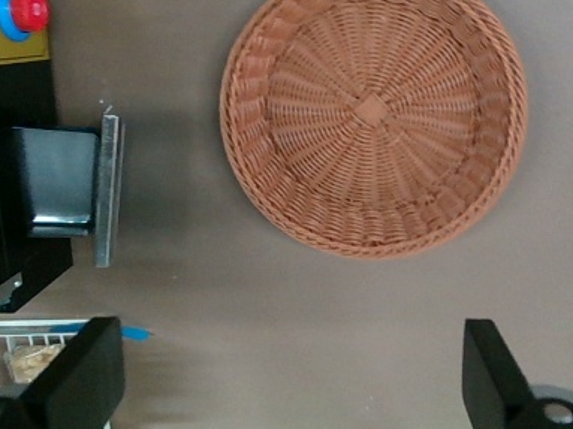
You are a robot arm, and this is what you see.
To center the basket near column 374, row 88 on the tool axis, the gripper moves 1.9 inches right and 1.4 inches up.
